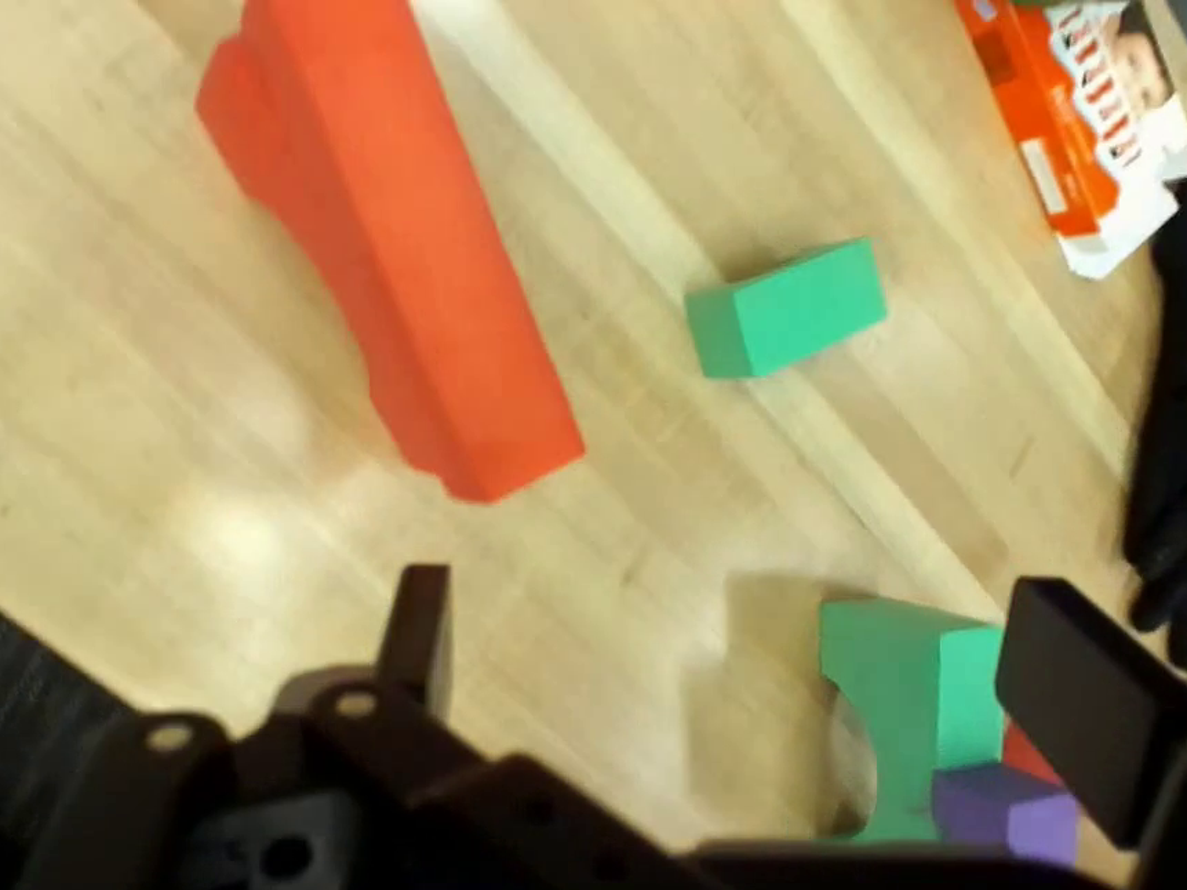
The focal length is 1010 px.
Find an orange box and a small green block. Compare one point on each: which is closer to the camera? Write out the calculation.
Orange box: at (1076, 66), depth ≈ 48.1 cm
Small green block: at (763, 322), depth ≈ 41.8 cm
Compare the depths: 41.8 < 48.1
Closer to the camera: small green block
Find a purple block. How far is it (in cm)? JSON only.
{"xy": [1002, 809], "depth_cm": 39.4}
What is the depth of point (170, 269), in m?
0.360
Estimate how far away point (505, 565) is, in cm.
42.1
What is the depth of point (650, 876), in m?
0.082
